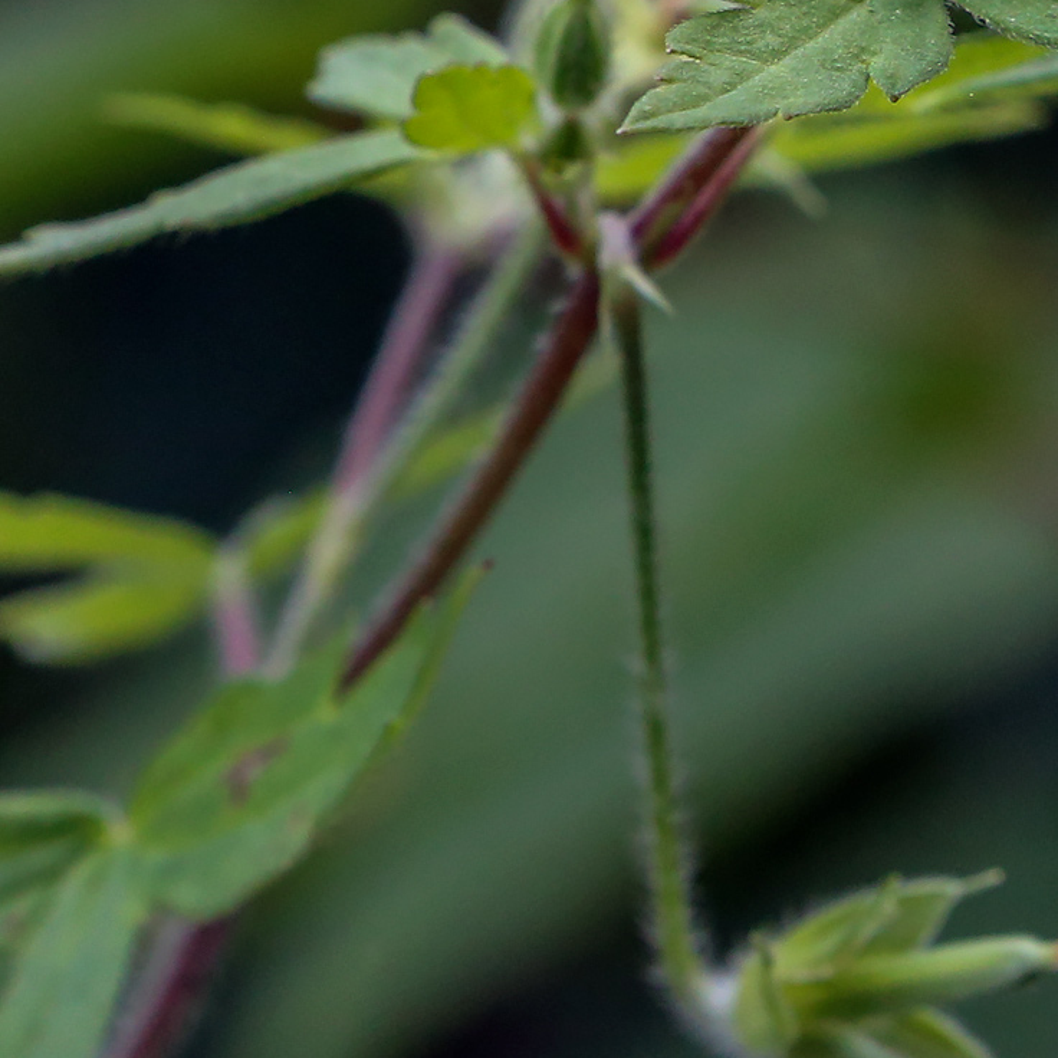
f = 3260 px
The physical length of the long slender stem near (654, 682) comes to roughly 3 cm.
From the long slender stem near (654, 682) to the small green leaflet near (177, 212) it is 3 cm.
